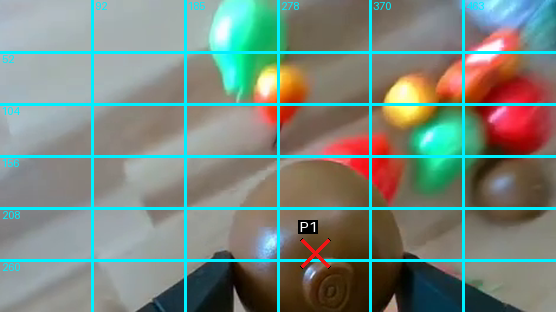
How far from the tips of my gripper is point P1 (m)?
0.021 m.
